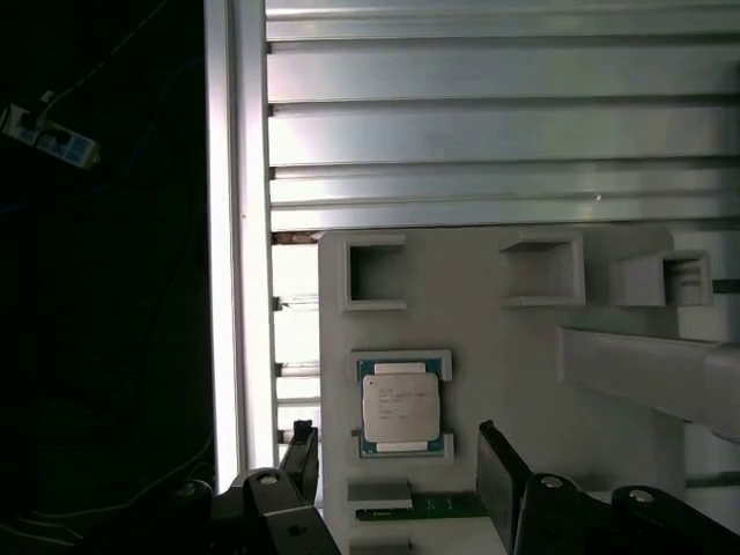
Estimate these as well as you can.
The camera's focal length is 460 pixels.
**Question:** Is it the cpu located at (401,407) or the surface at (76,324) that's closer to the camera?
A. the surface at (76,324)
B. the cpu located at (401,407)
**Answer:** B. the cpu located at (401,407)

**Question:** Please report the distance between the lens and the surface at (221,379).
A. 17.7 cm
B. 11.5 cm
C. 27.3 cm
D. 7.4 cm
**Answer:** C. 27.3 cm

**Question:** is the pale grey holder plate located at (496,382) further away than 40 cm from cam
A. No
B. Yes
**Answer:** A. No

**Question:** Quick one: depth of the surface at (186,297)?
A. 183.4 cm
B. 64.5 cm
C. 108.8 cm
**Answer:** C. 108.8 cm

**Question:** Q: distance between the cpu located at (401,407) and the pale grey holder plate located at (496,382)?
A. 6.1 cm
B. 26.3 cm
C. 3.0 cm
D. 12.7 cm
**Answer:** A. 6.1 cm

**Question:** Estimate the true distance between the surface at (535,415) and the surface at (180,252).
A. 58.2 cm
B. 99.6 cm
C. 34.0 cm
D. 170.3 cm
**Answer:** B. 99.6 cm

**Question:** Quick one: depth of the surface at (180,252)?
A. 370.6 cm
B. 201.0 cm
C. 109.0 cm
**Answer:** C. 109.0 cm

